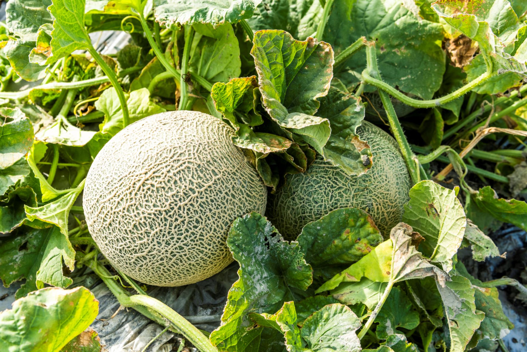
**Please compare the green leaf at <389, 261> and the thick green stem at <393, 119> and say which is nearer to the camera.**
The green leaf is in front.

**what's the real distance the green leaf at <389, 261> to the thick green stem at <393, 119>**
Estimated: 0.129 metres.

